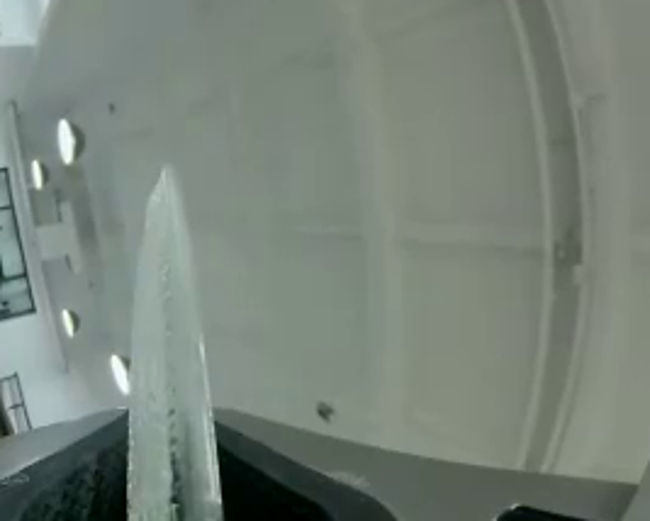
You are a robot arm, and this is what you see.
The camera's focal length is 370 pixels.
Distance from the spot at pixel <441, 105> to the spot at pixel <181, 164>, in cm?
235.8 centimeters.
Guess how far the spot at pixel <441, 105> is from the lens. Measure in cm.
233.6 centimeters.
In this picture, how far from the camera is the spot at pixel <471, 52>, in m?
2.143 meters.
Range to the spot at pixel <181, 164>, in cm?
336.6 centimeters.
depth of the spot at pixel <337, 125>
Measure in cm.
260.0 centimeters.
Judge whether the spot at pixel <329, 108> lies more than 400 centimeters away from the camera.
No.
